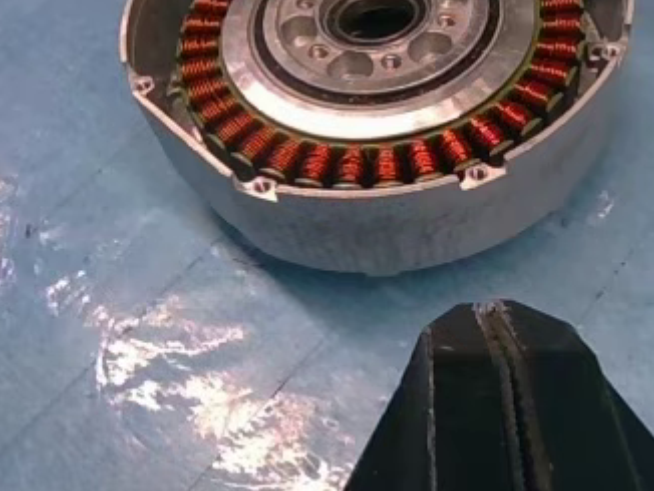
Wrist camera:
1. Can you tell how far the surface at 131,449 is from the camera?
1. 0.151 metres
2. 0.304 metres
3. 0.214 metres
1.
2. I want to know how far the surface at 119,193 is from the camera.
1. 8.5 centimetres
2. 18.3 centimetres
2.
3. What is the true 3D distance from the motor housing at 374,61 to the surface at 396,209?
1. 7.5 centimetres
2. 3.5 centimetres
2.
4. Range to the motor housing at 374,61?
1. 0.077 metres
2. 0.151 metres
2.
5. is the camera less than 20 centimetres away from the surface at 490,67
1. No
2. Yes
2.
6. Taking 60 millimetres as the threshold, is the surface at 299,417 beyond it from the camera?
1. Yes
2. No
1.
